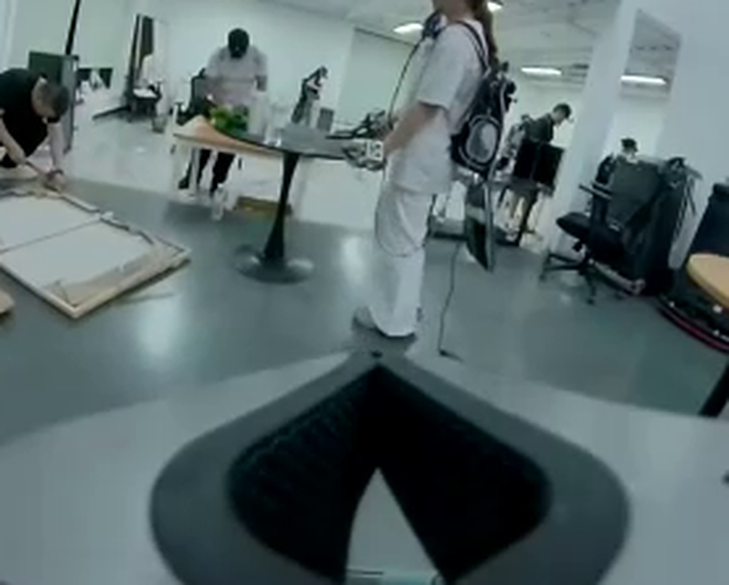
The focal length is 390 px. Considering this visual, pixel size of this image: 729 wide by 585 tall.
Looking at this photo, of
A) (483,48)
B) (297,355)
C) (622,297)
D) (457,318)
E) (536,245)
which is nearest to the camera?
(483,48)

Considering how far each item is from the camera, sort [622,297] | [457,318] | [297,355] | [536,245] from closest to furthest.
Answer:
[297,355] < [457,318] < [622,297] < [536,245]

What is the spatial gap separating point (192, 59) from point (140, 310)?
4.404 meters

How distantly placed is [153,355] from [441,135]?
3.999ft

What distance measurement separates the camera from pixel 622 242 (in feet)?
7.538

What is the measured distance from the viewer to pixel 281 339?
1525 millimetres

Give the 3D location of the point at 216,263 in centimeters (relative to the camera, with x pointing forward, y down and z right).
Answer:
(188.7, -11.7, -71.5)

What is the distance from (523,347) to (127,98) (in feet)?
18.873

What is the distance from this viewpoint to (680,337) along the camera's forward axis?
2119 mm

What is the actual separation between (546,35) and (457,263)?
3470mm

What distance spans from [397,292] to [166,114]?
4.922 meters

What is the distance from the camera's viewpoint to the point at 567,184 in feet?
9.893

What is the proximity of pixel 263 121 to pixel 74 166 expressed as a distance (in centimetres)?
215.9

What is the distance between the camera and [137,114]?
4.727 m

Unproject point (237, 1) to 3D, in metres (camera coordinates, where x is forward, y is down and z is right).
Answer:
(3.989, -3.586, -1.719)

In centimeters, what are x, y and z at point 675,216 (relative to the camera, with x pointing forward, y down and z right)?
(240.0, -40.9, 225.3)

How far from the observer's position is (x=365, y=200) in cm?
353.1

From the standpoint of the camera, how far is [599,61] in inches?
100.53

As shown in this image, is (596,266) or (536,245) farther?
(536,245)

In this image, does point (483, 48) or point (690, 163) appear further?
point (690, 163)

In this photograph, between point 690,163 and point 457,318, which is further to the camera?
point 690,163

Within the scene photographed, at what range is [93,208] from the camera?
1.882 meters

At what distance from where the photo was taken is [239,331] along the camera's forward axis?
149.3 cm
